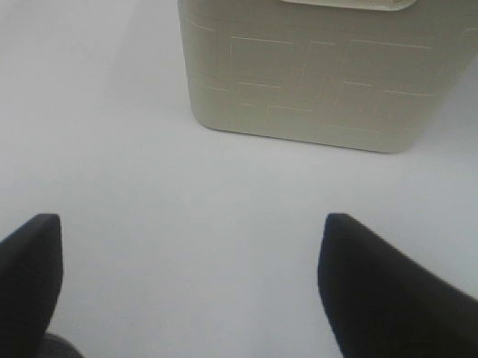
Can you tell how far the beige basket near column 311, row 78 is from the camera? Roughly is fine.
=> It's 36 cm away.
Looking at the image, how far left or right of the fingertips is the beige basket near column 311, row 78? Roughly is fine.
=> That's 10 cm to the right.
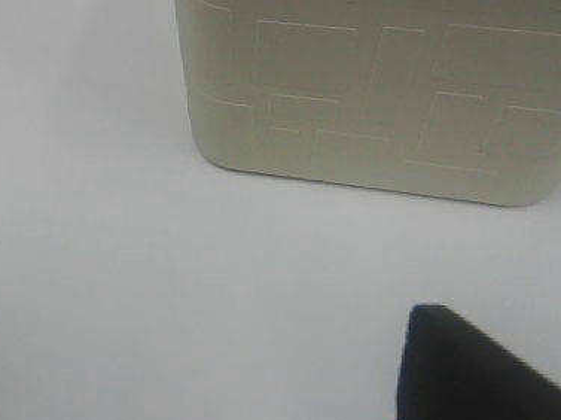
Can you tell how far the beige basket near column 386, row 100 is from the camera? Roughly is fine.
=> It's 37 cm away.
Looking at the image, how far left or right of the fingertips is the beige basket near column 386, row 100? Roughly is fine.
=> That's 10 cm to the right.
